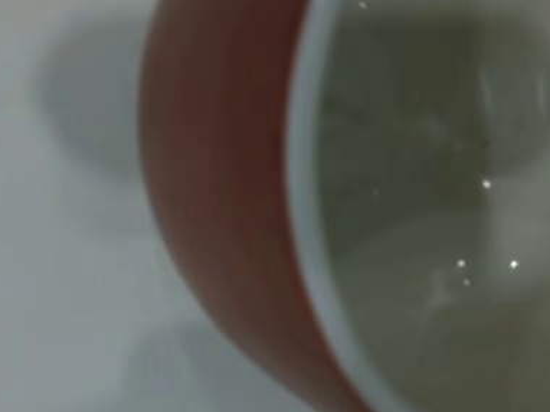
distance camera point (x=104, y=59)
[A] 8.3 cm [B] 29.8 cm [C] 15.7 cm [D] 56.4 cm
[C]
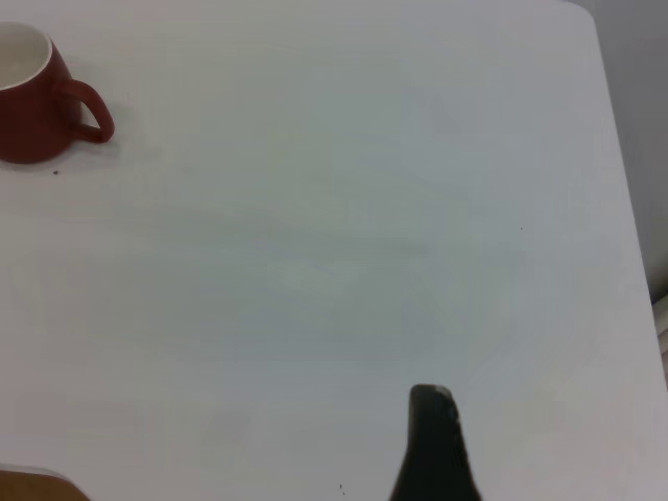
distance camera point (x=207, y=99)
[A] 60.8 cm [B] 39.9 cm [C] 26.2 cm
[A]
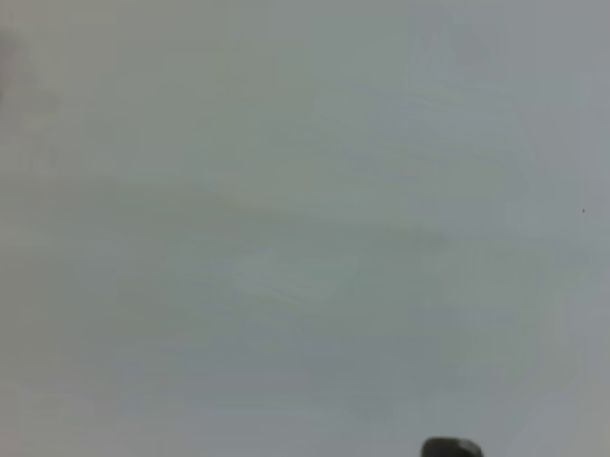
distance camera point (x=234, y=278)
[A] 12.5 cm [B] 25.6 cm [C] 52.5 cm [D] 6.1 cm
[C]
